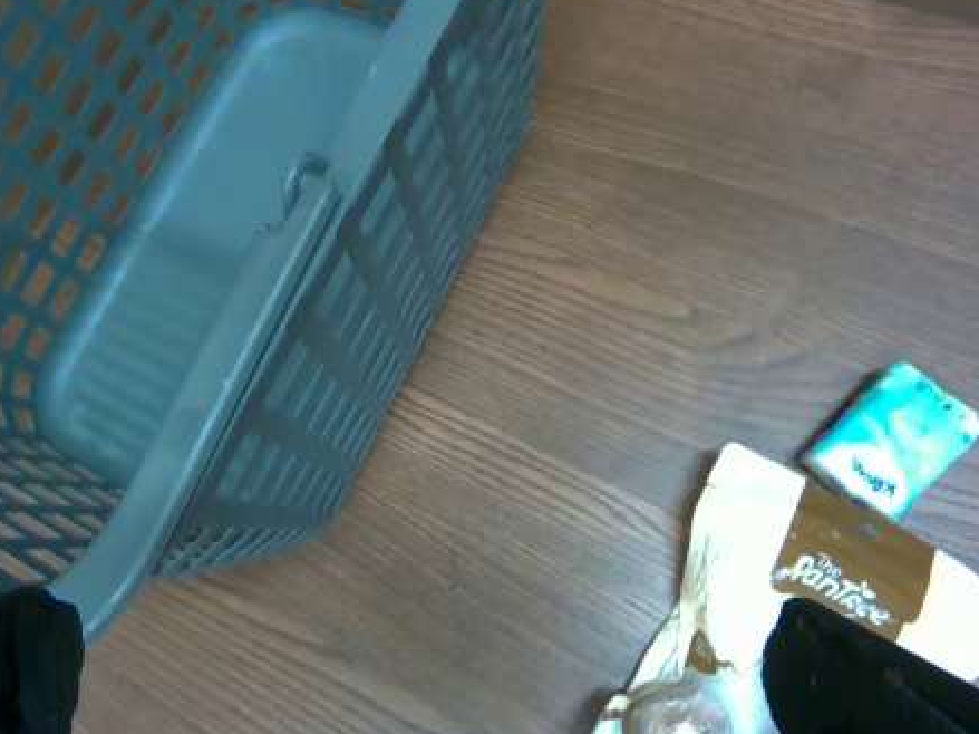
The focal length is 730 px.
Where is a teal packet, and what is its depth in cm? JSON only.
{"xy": [906, 429], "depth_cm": 37.6}
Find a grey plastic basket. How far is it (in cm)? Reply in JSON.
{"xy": [97, 195], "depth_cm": 47.2}
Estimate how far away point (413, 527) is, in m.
0.442
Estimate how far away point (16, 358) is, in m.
0.460
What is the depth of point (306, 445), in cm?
30.8
